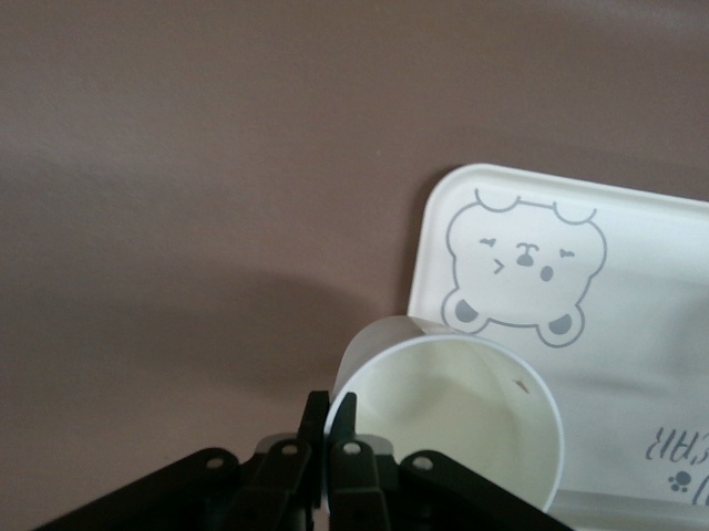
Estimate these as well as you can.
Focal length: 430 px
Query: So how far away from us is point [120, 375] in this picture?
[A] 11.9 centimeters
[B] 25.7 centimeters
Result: [B]
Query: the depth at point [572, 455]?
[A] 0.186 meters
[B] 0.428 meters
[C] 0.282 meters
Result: [C]
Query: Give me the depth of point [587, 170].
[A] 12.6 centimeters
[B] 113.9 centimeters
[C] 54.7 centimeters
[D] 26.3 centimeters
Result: [D]
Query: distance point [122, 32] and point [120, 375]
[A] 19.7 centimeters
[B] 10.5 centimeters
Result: [A]
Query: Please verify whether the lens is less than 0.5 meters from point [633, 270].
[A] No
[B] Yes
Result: [B]
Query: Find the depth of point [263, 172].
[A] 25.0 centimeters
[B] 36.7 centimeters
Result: [A]
